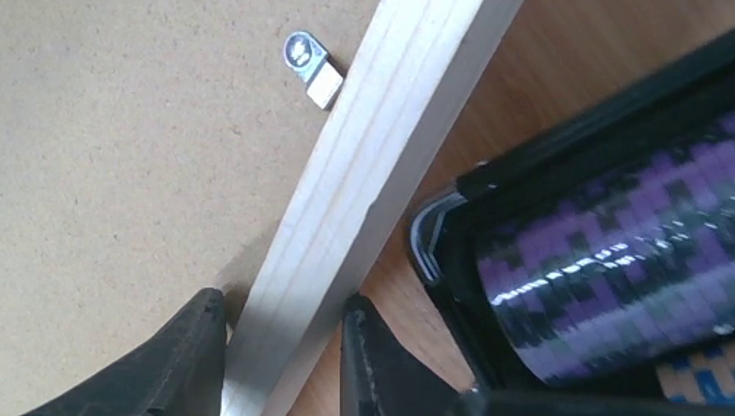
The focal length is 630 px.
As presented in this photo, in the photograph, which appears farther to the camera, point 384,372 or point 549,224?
point 549,224

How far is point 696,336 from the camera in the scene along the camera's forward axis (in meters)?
0.130

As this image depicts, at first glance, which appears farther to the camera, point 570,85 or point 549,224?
point 570,85

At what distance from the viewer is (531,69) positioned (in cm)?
17.0

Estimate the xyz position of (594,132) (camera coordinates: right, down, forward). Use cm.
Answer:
(4.7, -1.6, 13.8)

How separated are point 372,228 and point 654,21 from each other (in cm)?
8.7

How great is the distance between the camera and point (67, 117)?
186 millimetres

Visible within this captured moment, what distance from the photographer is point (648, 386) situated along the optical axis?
0.144 m

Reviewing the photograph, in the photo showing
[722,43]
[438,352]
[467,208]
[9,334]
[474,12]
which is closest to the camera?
[474,12]

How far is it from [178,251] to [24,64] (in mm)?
79

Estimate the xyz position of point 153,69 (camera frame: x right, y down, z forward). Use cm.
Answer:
(-6.0, -3.8, 17.0)

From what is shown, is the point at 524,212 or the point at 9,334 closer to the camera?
the point at 524,212

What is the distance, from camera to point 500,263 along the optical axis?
14.0cm

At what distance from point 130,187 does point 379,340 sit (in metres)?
0.109

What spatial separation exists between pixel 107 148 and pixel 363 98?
101mm

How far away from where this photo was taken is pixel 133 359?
0.097m

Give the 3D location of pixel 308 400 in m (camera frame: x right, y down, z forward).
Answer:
(-0.021, 0.068, 0.216)

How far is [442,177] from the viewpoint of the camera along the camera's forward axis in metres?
0.182

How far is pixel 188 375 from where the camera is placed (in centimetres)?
10.0

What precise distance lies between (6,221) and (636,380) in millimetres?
204

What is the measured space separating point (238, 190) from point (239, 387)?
2.03 inches

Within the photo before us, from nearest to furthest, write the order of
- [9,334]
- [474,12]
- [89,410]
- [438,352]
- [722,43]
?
[89,410] < [474,12] < [722,43] < [438,352] < [9,334]

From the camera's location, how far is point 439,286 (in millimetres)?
152
